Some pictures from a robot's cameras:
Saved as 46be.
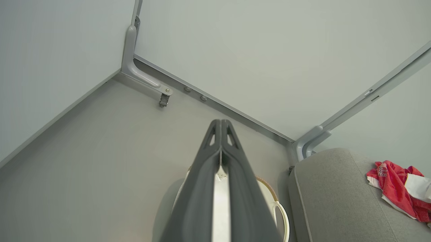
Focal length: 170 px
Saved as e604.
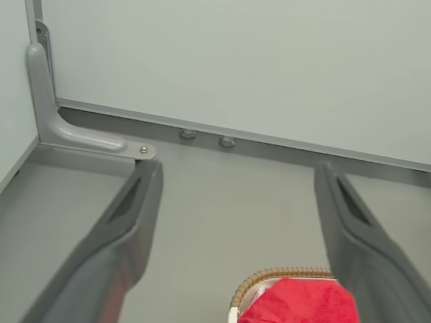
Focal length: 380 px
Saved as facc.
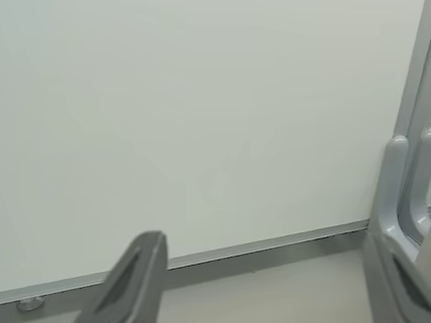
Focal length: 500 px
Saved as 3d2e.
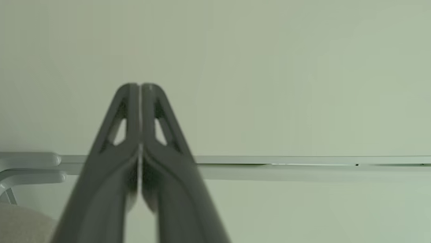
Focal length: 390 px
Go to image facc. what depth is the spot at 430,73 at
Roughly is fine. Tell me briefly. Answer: Roughly 29 in from the viewpoint.
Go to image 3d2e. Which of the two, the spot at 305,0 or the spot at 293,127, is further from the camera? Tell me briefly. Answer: The spot at 293,127 is more distant.
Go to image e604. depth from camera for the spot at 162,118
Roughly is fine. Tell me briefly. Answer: 31 in from the camera.
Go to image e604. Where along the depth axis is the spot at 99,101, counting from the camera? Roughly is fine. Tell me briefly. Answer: Maybe 31 in.
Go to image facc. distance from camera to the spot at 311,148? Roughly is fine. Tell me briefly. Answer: Around 28 in.
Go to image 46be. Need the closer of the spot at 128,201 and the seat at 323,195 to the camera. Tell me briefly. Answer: It looks like the spot at 128,201 is nearer.
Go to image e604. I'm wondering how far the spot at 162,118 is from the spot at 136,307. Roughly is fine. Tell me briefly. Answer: I get 15 in.
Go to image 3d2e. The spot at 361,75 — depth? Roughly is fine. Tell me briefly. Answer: Estimated at 31 in.
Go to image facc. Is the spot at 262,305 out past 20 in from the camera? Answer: Yes.
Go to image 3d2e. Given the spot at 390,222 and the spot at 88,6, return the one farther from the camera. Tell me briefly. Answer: the spot at 390,222
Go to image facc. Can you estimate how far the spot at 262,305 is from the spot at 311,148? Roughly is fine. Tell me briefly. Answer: Straight line: 10 in.
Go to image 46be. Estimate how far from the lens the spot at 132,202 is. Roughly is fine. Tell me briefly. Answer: Estimated at 17 in.
